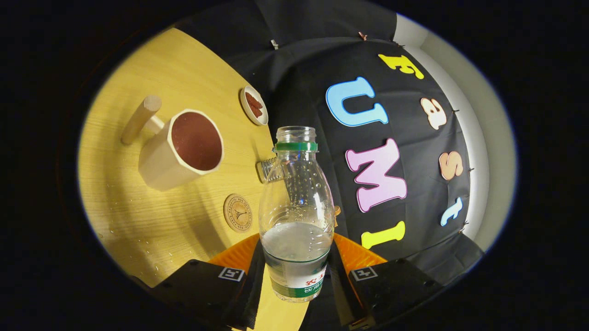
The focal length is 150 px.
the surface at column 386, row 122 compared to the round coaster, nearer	The round coaster
